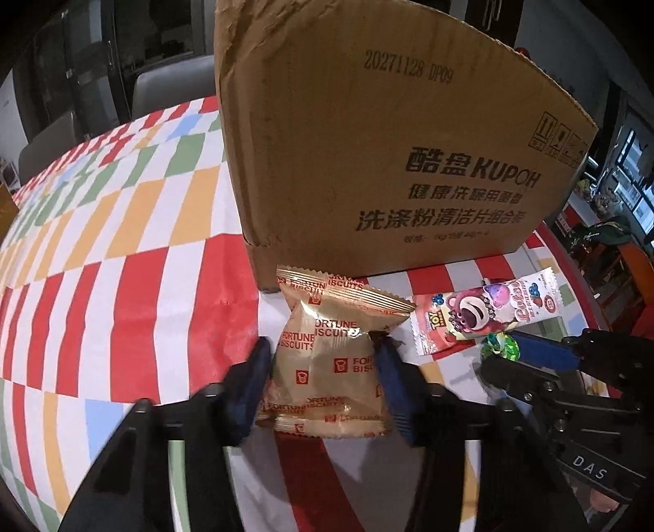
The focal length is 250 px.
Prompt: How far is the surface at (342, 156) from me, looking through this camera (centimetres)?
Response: 8.1 centimetres

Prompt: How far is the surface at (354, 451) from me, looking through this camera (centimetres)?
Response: 10.5 centimetres

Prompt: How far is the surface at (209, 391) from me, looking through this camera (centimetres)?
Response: 7.5 centimetres

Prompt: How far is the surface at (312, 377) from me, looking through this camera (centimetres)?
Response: 9.9 centimetres

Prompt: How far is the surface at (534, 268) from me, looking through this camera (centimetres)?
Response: 18.4 centimetres

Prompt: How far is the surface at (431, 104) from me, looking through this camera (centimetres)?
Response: 6.6 centimetres

